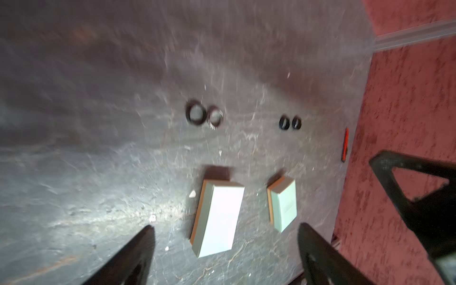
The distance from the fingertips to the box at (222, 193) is 9.2 cm.
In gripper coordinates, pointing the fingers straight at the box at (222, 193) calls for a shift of 0.4 cm left and 4.7 cm down.
